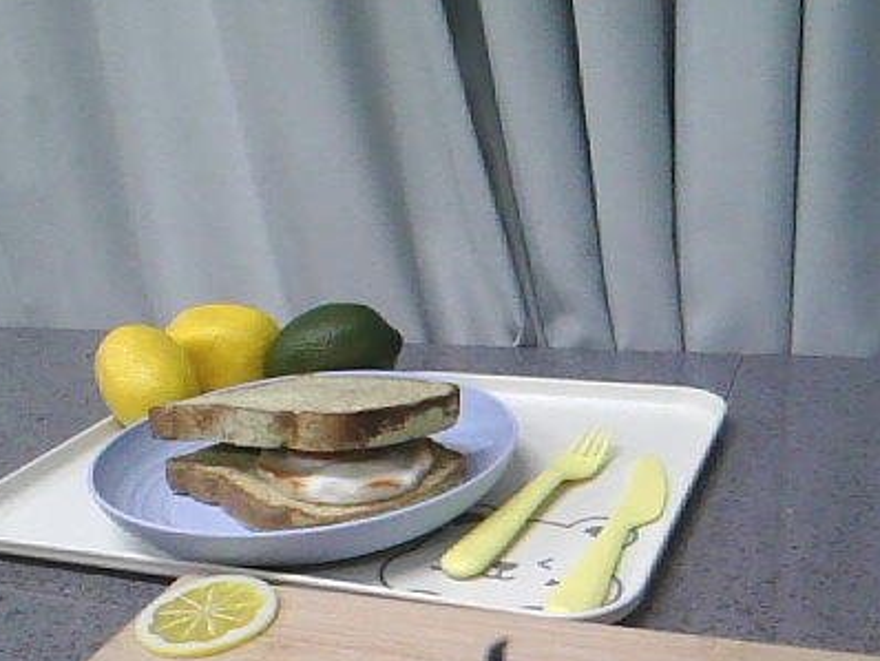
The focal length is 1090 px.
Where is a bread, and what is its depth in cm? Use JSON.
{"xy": [315, 412], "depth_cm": 50.5}
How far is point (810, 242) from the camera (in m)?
0.694
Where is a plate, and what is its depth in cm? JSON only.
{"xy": [133, 494], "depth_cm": 56.8}
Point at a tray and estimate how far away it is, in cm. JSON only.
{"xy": [40, 511], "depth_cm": 59.8}
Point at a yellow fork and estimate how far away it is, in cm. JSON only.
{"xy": [467, 560], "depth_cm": 49.9}
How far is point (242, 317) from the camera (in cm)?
71.6
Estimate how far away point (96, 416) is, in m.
0.731
